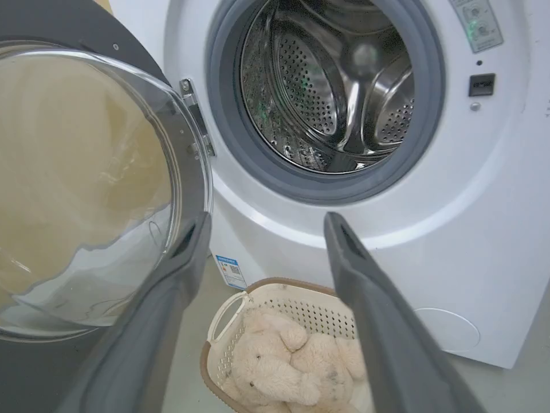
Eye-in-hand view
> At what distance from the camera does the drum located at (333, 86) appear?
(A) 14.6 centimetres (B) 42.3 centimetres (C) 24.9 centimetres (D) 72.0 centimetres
D
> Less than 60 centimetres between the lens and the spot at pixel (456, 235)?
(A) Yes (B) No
A
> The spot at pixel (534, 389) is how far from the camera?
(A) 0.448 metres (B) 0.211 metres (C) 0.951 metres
A
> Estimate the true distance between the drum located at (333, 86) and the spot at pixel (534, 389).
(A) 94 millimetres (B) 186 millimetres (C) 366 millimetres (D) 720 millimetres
D
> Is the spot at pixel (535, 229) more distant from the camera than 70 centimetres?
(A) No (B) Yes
A
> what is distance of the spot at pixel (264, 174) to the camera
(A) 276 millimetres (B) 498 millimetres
B
